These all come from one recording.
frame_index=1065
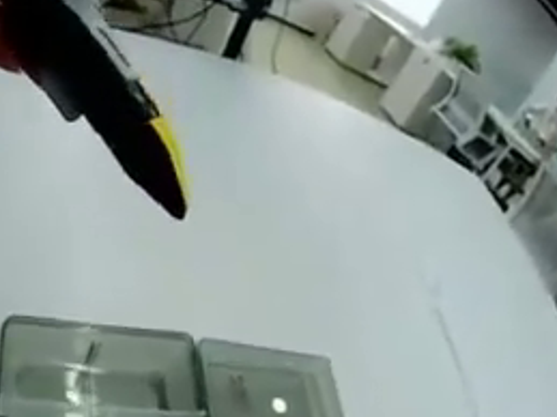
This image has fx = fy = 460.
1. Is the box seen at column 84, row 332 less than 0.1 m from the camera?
No
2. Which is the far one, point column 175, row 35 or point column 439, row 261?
Point column 175, row 35
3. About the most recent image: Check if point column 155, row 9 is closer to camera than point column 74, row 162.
No
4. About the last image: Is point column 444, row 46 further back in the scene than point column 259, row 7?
Yes
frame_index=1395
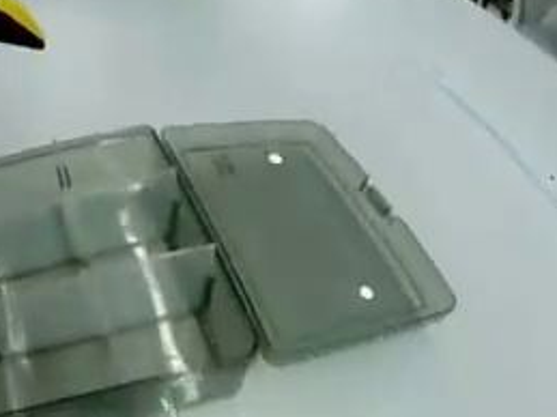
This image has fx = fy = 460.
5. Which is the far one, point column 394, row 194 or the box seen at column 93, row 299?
Point column 394, row 194
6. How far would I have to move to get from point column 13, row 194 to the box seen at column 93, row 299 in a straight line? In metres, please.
0.103 m
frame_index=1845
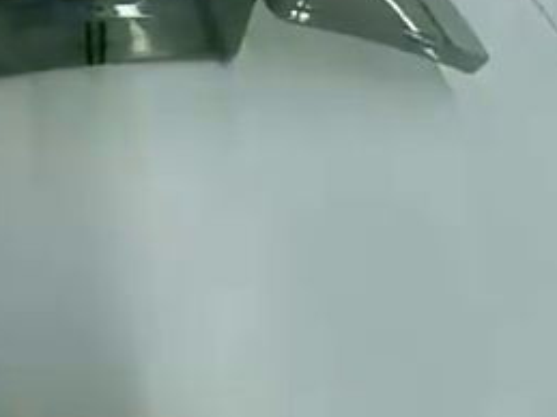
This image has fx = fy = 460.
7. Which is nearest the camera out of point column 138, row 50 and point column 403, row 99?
Point column 138, row 50
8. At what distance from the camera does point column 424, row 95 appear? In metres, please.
0.216 m
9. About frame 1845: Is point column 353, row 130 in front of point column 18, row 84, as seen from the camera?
No
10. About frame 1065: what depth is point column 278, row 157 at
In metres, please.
0.601 m
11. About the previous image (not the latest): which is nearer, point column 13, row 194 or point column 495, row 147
Point column 13, row 194
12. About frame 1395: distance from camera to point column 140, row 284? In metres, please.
0.193 m
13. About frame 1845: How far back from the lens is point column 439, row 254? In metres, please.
0.172 m
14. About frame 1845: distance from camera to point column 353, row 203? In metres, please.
0.167 m
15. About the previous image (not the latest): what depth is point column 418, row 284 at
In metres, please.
0.241 m
